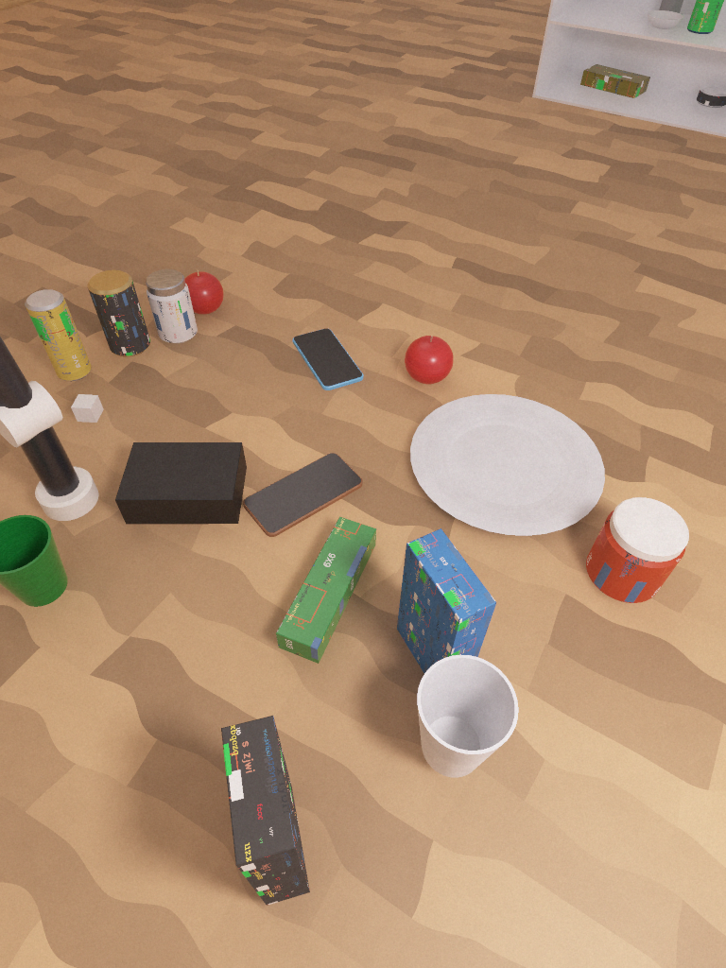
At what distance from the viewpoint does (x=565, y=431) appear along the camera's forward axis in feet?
2.95

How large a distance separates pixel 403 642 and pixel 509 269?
32.40 inches

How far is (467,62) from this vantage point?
204.9 centimetres

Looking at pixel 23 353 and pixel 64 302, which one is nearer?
pixel 64 302

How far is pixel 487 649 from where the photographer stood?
2.257 ft

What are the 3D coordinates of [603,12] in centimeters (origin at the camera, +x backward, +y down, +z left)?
(-175.9, -133.6, -68.2)

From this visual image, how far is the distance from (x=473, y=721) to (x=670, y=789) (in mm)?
195

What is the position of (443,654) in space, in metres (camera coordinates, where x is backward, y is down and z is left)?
(-0.591, 0.162, -0.077)

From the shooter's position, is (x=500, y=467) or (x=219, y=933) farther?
(x=500, y=467)

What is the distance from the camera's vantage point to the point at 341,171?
149.0 centimetres

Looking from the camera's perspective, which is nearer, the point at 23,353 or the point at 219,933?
the point at 219,933

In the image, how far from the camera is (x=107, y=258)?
3.991 feet

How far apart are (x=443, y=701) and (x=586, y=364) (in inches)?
25.46

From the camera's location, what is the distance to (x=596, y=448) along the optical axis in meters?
0.87

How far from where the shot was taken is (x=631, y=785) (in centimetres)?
59.8

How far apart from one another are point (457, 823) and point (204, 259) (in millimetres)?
1070

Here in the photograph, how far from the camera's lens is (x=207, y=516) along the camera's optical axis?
0.78 metres
